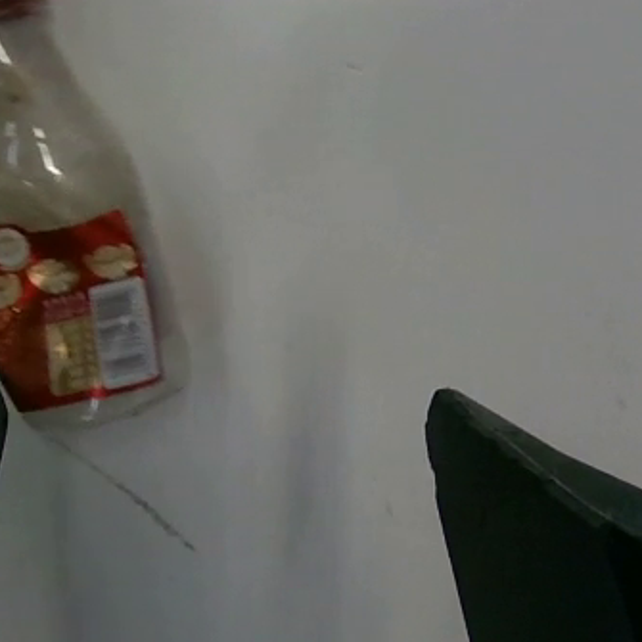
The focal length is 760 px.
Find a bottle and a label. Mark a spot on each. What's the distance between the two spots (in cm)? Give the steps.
Bottle: pixel (43, 211), depth ~ 22.4 cm
Label: pixel (60, 303), depth ~ 23.0 cm
Difference across the image ~ 2.8 cm
Depth difference = 23.0 - 22.4 = 0.6 cm
Total distance = sqrt(difference across the image**2 + depth difference**2) = sqrt(2.8**2 + 0.6**2) = 2.9 cm
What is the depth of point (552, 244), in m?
0.266
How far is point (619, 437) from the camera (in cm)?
28.8
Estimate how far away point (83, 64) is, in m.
0.249
